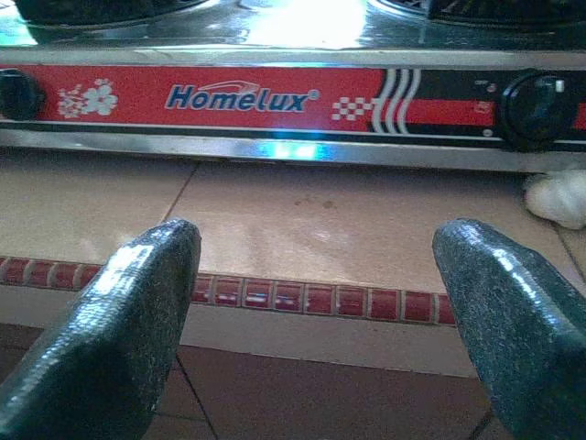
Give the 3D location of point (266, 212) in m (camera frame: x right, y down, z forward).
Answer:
(-0.020, -0.002, 0.285)

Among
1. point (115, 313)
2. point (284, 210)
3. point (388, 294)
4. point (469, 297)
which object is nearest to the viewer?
point (115, 313)

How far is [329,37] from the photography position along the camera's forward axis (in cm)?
28.9

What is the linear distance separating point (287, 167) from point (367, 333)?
15.9 cm

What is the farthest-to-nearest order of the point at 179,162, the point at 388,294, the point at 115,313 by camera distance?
the point at 179,162
the point at 388,294
the point at 115,313

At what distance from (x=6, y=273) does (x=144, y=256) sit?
25.6cm

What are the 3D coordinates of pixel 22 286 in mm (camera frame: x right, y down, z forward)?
(-190, 50, 259)

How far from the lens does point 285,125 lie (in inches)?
11.07

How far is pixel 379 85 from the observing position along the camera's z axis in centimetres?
26.5

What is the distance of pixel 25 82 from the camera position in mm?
299

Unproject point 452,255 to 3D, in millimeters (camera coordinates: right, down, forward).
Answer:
(40, 10, 92)

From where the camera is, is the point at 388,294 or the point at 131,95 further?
the point at 131,95

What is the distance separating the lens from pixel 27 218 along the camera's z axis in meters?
0.299

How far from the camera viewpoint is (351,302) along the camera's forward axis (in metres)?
0.223

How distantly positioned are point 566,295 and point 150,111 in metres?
0.302

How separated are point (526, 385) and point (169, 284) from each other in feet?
0.230

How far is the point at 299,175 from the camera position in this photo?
31.6 cm

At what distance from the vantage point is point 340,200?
28.9cm

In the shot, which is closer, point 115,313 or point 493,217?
point 115,313

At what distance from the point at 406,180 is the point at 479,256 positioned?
0.231 metres

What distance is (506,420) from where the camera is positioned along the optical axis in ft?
0.230

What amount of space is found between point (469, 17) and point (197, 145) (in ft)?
0.798

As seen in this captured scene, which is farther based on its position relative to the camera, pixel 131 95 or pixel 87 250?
pixel 131 95
